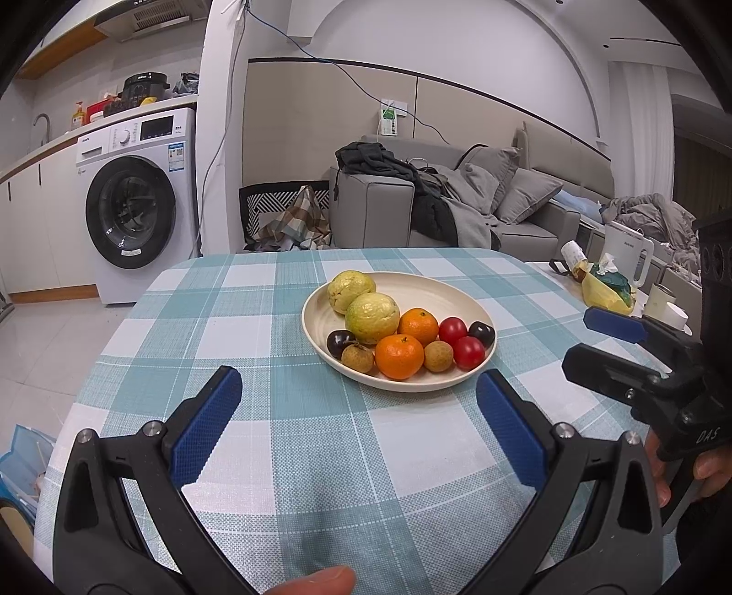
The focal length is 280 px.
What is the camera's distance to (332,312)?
1.023 ft

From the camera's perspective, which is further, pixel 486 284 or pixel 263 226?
pixel 263 226

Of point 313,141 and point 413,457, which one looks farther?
point 313,141

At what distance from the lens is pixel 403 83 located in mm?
1398

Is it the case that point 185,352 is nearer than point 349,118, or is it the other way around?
point 185,352

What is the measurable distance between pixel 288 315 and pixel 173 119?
1.018m

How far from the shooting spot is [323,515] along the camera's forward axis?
4.88 inches

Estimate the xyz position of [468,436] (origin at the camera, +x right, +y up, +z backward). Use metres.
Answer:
(0.083, -0.113, -0.179)

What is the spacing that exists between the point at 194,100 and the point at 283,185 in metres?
0.762

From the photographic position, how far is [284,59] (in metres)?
1.172

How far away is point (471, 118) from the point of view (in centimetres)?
158.8

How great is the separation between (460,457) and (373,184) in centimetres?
88.6

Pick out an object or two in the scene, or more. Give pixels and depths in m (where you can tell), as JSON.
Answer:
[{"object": "washing machine", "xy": [137, 202], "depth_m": 1.010}, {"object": "grey sofa", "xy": [374, 210], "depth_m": 0.958}, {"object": "cream plate", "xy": [439, 289], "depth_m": 0.347}, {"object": "yellow bag", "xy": [606, 289]}, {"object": "white kettle", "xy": [629, 252]}]

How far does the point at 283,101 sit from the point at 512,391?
1.695m

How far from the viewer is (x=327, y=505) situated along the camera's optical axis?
0.428 ft

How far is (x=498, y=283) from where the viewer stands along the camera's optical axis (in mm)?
423

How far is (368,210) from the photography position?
3.131 ft

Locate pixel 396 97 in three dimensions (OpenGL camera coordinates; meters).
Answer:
(0.233, 1.160, -1.433)
